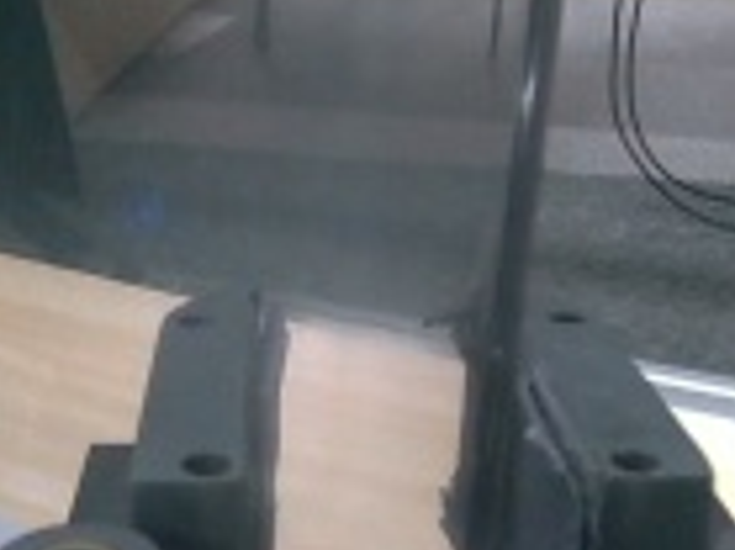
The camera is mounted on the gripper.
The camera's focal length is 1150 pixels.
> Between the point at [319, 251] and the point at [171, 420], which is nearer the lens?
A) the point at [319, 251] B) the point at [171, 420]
B)
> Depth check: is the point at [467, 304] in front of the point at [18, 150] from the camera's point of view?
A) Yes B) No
A)
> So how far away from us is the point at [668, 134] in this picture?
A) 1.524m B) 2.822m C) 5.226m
A)
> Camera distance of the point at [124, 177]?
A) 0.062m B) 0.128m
B)
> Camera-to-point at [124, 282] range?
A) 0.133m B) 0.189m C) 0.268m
A)
